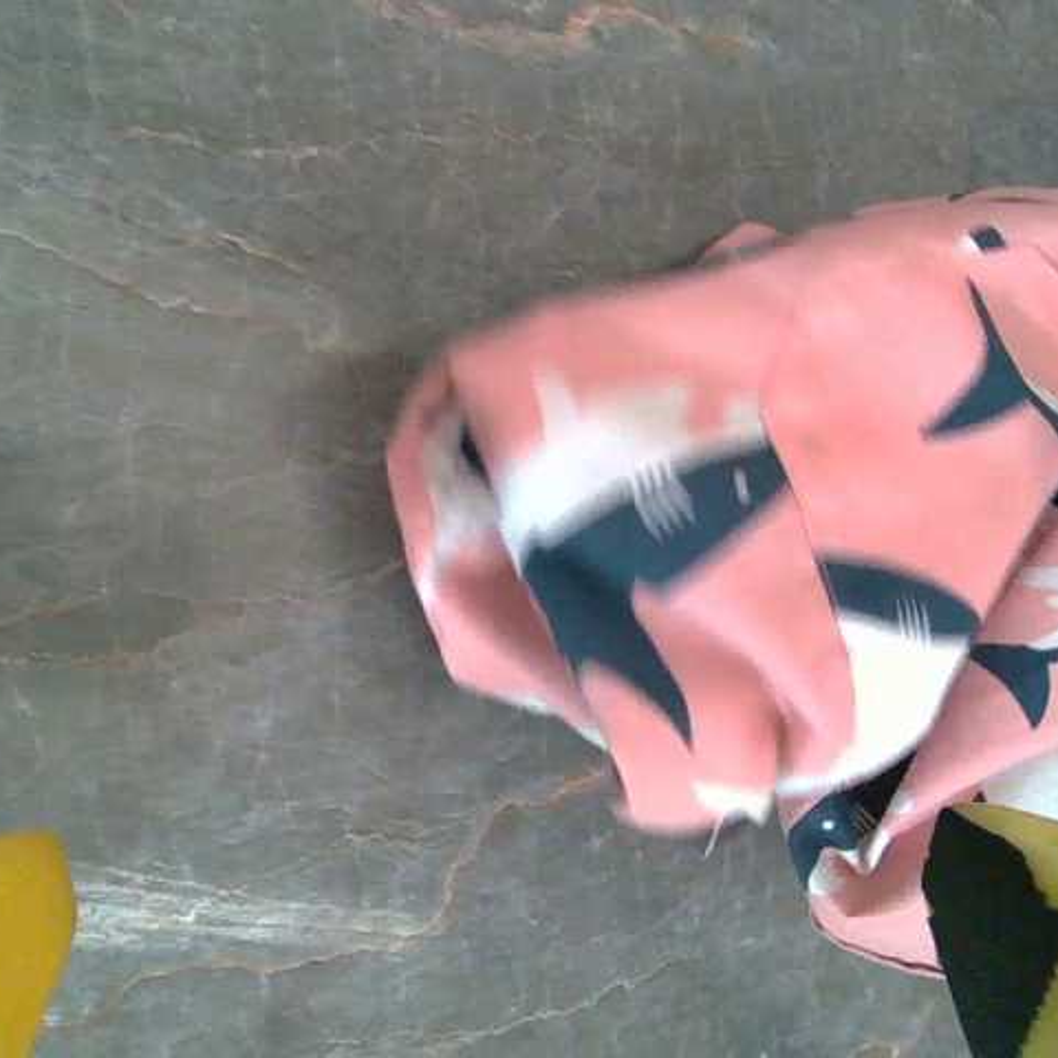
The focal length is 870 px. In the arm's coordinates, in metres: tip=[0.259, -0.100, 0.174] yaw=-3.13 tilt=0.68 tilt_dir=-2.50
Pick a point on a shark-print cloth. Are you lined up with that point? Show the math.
Shark-print cloth: at (818, 516)
Going straight down, the gripper lands at: (168, 628)
Gap right in the picture ≈ 0.127 m
Gap up in the picture ≈ 0.028 m
Picture right, in the arm's axes = (cos(yaw), sin(yaw)) = (cos(-3.13), sin(-3.13)) = (-1.000, -0.012)
Picture up, in the arm's axes = (-sin(yaw), cos(yaw)) = (0.012, -1.000)
Move = gap right × picture right + gap up × picture up = 0.127 × (-1.000, -0.012) + 0.028 × (0.012, -1.000) = (-0.127, -0.030) m
New position = tip + move = (0.259, -0.100) + (-0.127, -0.030) = (0.132, -0.130) m
Distance to move = √((-0.127)² + (-0.030)²) = 0.130 m
Lined up (within 0.02 m)? 0.130 ≥ 0.02, so no
